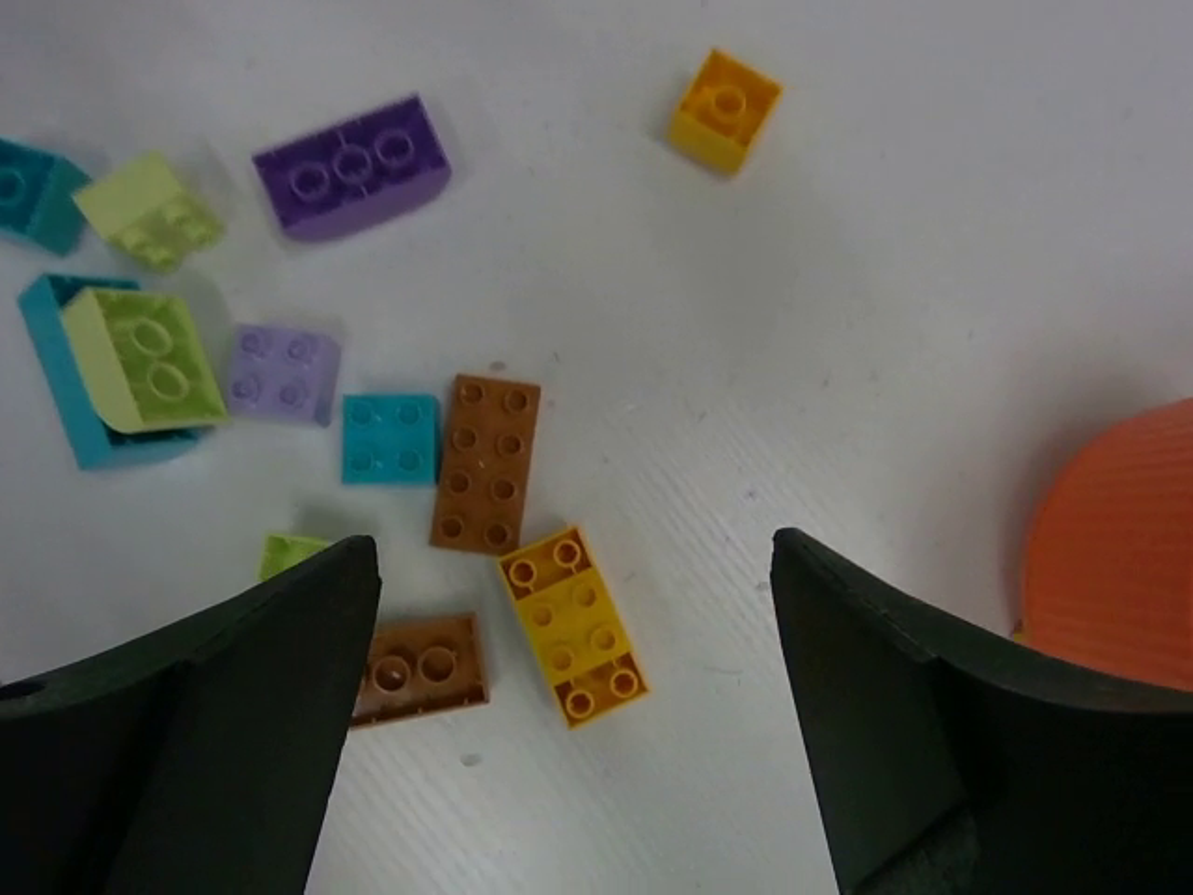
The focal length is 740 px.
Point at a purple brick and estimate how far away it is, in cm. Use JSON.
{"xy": [366, 168], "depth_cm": 26.1}
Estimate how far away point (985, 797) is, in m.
0.067
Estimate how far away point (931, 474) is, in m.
0.287
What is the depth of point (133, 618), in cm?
25.8
